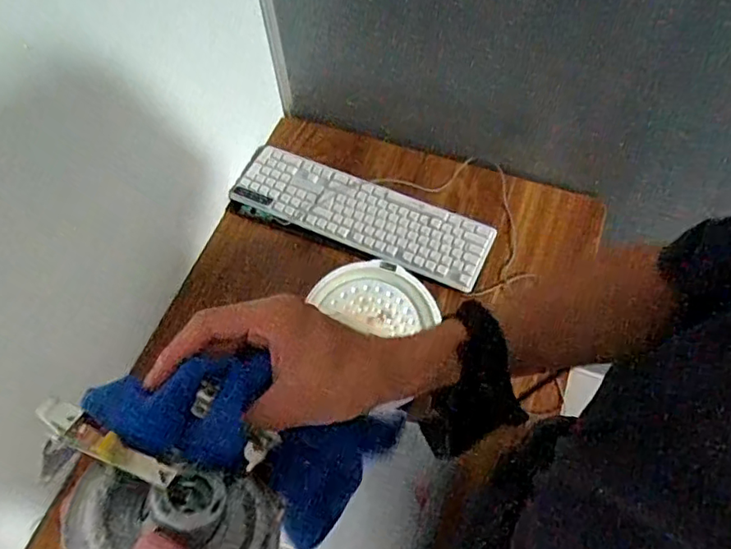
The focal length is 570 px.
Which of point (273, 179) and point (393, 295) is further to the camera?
point (273, 179)

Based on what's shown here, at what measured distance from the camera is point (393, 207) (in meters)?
0.922

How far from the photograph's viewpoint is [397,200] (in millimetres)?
930

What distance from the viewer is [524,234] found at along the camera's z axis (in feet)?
3.104

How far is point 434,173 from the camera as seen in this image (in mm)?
1069

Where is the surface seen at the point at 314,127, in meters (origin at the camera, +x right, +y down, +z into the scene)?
(-0.098, -0.279, 1.083)

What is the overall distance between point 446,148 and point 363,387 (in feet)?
2.371

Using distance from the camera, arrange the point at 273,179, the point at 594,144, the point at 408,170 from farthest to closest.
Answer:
the point at 408,170 > the point at 273,179 > the point at 594,144

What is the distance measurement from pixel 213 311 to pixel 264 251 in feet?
2.060

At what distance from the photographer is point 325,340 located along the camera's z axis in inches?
14.26

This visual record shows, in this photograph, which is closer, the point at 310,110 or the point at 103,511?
the point at 103,511

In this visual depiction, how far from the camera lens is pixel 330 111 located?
3.406 ft

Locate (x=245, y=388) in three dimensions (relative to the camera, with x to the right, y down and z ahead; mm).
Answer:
(-70, 67, 333)

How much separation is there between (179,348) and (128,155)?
762 millimetres

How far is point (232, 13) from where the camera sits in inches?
36.80

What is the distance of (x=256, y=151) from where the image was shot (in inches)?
40.13

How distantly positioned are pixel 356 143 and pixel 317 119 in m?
0.084

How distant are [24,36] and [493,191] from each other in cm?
76.6

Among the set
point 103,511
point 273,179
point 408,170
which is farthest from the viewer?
point 408,170

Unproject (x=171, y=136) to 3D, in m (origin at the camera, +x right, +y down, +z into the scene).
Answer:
(-0.330, -0.235, 0.968)

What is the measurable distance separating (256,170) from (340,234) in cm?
20.7

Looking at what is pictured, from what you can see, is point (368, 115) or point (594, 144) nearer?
point (594, 144)

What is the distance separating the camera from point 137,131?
3.147ft
